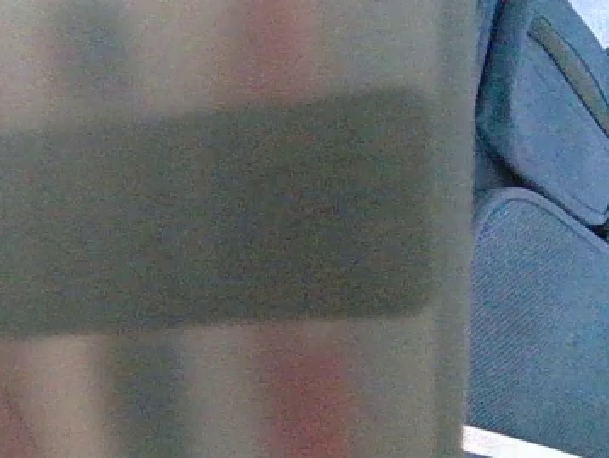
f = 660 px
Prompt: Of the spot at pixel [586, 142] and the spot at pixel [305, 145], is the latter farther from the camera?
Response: nope

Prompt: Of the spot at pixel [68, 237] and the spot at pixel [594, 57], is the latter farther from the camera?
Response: yep

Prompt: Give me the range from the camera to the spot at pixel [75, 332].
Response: About 2.6 inches from the camera.

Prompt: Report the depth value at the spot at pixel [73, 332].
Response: 2.6 inches from the camera.

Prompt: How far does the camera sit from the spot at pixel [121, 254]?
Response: It's 2.5 inches away.

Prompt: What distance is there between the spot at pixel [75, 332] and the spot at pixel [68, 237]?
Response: Roughly 0.4 inches in a straight line.

